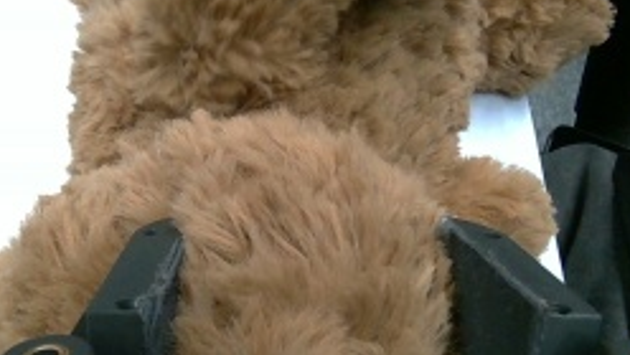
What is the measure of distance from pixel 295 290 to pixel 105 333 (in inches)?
1.18

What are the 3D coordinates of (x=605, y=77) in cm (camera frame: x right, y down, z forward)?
(23.2, -7.9, 47.0)

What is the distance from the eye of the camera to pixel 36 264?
3.72 inches

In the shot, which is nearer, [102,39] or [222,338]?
[222,338]

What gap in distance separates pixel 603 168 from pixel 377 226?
1.021ft

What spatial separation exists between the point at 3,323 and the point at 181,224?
0.035 meters

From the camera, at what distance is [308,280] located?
0.286 feet

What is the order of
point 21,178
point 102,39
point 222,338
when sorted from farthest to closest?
point 21,178
point 102,39
point 222,338

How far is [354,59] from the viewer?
0.151 meters

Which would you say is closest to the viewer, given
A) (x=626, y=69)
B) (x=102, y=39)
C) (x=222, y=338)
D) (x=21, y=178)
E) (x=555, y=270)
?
(x=222, y=338)

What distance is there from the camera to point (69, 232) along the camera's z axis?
0.334 feet

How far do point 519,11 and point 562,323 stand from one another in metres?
0.190

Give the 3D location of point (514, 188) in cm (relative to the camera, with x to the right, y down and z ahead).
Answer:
(6.0, 0.4, 17.3)

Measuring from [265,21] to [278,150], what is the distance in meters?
0.044

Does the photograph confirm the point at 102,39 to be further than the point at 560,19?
No

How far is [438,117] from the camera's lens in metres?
0.169

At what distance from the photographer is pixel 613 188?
33.7 centimetres

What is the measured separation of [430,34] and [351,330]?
0.375ft

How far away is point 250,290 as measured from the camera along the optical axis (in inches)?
3.36

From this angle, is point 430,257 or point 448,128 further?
point 448,128

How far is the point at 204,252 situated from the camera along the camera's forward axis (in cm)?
9.1

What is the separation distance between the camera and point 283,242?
9.1cm

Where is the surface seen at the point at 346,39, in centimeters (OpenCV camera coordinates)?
(0.8, -3.6, 15.1)
